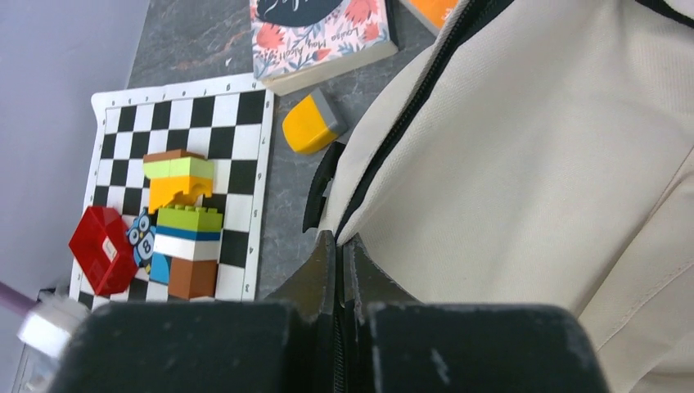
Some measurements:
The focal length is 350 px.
Determine whether pixel <470, 69> or pixel <61, 235> is closer to the camera.
=> pixel <470, 69>
If I'm looking through this camera, how far away is pixel <191, 286>?
=> 34.8 centimetres
When you look at this photo, can you tell me which of the two, pixel <245, 267> or pixel <156, 84>, is positioned farther away from the camera that took it?
=> pixel <156, 84>
In terms of distance to the camera, which is greater: pixel <227, 24> or pixel <635, 21>?
=> pixel <227, 24>
What is the true 3D distance from pixel <227, 24> to pixel <61, 235>?
=> 41.0 centimetres
What's the spatial distance between pixel <245, 267> and pixel <635, 21>?
=> 34.8 centimetres
Please compute the straight-line distance between pixel <191, 286> and pixel <470, 69>.
=> 32.2 centimetres
